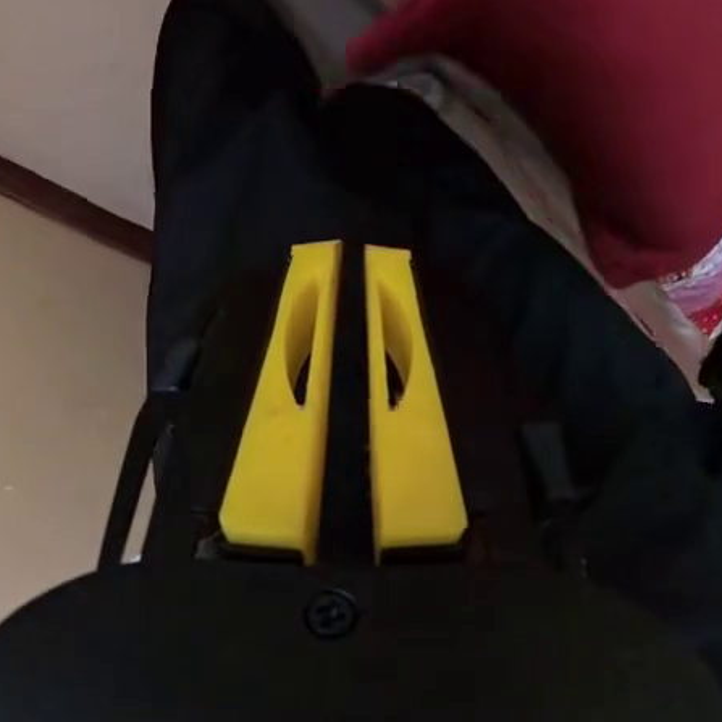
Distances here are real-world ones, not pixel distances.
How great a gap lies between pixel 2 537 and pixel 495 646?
618 millimetres

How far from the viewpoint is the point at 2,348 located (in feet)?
1.79

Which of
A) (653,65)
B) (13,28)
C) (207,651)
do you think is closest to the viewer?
(207,651)

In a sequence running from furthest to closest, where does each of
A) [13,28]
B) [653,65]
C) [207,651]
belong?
[13,28], [653,65], [207,651]

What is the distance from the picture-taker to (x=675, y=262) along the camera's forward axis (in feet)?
1.38

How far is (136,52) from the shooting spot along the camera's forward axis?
0.59 meters

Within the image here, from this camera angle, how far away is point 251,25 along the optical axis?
1.357 feet

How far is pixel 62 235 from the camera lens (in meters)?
0.72

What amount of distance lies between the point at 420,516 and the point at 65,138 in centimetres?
91.6

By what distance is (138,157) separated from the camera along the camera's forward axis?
745mm

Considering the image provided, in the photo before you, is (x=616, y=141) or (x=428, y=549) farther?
(x=616, y=141)

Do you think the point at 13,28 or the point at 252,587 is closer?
the point at 252,587

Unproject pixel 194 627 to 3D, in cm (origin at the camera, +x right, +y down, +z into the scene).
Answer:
(-2.1, 3.5, 5.2)

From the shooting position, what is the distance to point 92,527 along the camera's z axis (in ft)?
1.77

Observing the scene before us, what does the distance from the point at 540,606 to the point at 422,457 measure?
31 millimetres

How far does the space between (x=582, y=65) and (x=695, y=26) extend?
9.8cm

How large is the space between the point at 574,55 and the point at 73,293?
79.0 centimetres

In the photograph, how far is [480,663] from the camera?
51 mm

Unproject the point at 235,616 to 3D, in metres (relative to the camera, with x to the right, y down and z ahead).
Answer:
(-0.016, 0.033, 0.054)

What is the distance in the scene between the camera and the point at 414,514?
0.233ft

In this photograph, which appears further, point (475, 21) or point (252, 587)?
point (475, 21)

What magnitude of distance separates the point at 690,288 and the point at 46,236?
1.05 metres

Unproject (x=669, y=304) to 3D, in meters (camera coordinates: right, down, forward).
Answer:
(0.469, -0.064, 0.602)
